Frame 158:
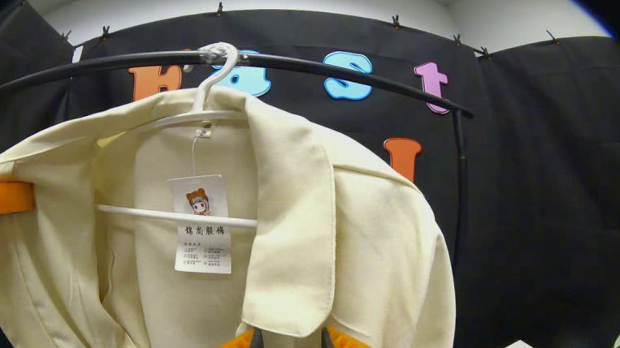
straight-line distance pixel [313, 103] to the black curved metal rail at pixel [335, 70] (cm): 65.8
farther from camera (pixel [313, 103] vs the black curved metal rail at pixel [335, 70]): pixel [313, 103]
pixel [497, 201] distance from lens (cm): 101.8
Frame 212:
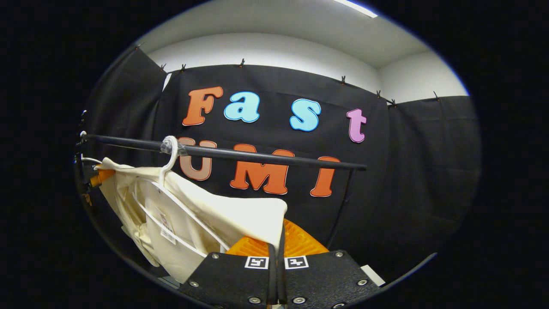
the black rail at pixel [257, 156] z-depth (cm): 24.1
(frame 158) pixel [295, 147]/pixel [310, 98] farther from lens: pixel [310, 98]
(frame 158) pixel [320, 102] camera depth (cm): 93.8
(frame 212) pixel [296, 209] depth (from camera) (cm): 84.7
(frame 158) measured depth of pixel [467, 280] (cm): 94.7
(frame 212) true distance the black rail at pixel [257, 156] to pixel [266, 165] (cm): 60.2
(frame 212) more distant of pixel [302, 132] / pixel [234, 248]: pixel [302, 132]
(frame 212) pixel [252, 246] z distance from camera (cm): 8.9
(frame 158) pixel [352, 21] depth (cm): 101.6
